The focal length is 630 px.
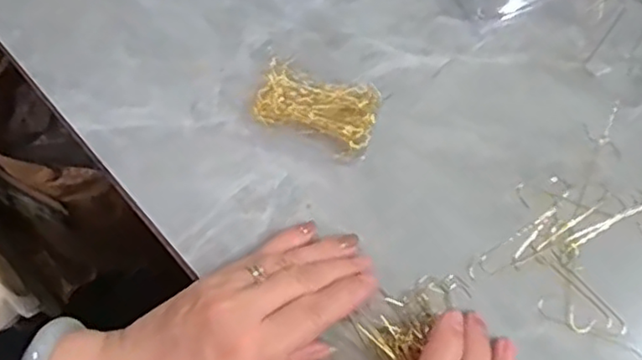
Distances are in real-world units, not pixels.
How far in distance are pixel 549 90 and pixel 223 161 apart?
209 mm

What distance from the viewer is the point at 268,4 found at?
424mm

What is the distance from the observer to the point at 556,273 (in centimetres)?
36.0

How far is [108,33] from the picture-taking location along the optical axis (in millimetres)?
413

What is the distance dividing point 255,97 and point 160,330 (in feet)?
0.502

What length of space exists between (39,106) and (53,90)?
436mm

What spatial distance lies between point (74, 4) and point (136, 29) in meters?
0.046

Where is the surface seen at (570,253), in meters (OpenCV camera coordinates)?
(0.143, 0.042, 0.364)

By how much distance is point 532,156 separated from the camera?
38.4cm

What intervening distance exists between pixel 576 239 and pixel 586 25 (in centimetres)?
14.5

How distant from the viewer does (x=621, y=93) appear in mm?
399

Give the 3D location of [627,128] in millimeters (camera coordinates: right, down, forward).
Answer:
(189, -32, 392)

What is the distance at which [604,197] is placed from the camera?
37.5 cm

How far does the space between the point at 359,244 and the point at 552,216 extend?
11.5 centimetres

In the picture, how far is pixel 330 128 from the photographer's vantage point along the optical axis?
38.3 cm

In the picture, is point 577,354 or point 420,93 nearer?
point 577,354

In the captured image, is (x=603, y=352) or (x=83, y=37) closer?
(x=603, y=352)

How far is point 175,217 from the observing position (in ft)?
1.217

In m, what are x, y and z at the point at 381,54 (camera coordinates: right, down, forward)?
(0.039, -0.081, 0.408)

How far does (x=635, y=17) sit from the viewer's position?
1.370 feet

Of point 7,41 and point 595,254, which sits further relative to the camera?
point 7,41
